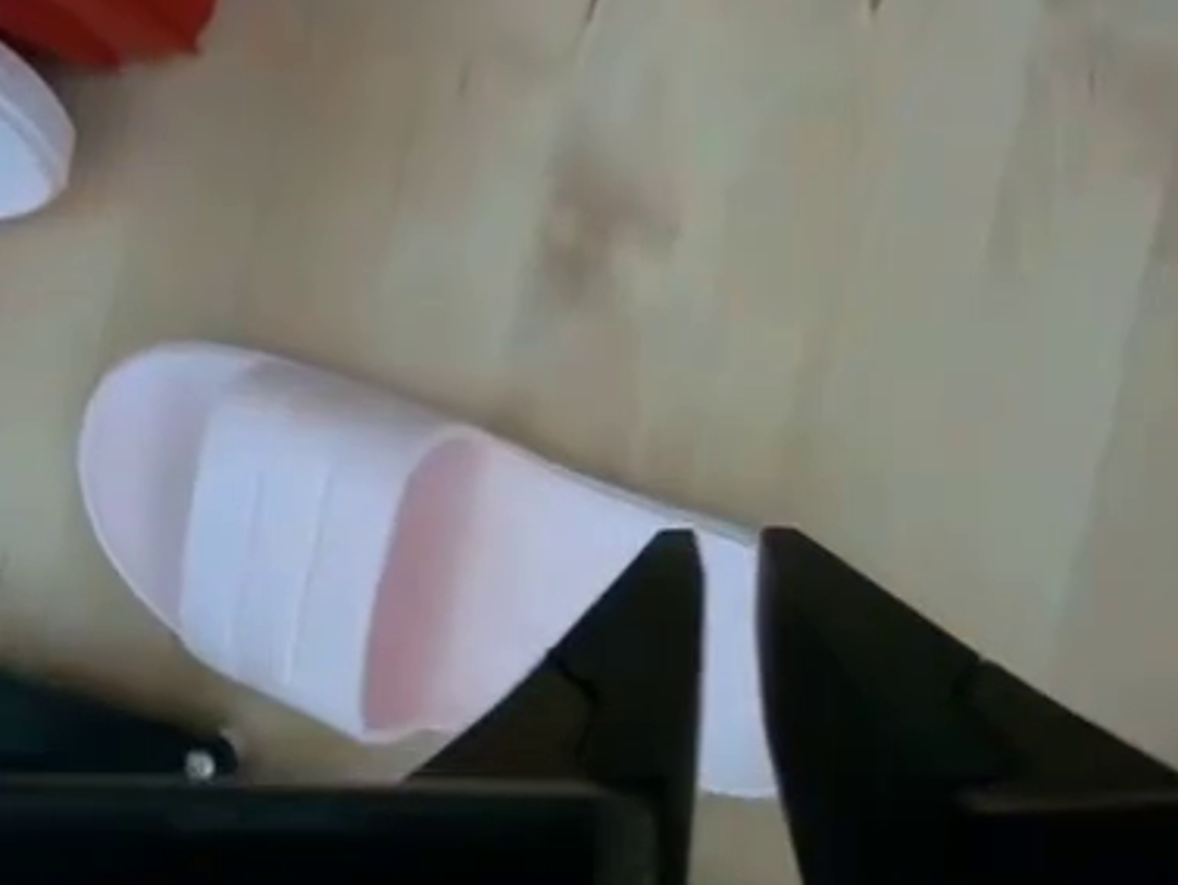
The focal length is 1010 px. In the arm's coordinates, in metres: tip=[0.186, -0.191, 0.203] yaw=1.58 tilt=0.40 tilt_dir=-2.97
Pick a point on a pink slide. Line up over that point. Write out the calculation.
Pink slide: at (360, 551)
Where the gripper would land: (686, 484)
Offset right in the image ≈ -0.089 m
Offset up in the image ≈ -0.016 m
Image right, in the arm's axes = (cos(yaw), sin(yaw)) = (cos(1.58), sin(1.58)) = (-0.009, 1.000)
Image up, in the arm's axes = (-sin(yaw), cos(yaw)) = (-1.000, -0.009)
Move = offset right * image right + offset up * image up = -0.089 * (-0.009, 1.000) + (-0.016) * (-1.000, -0.009) = (0.017, -0.089) m
Goal = tip + move = (0.186, -0.191) + (0.017, -0.089) = (0.203, -0.280) m
Length of the move = sqrt(0.017^2 + (-0.089)^2) = 0.091 m
Lined up already (within 0.02 m)? 0.091 >= 0.02, so no
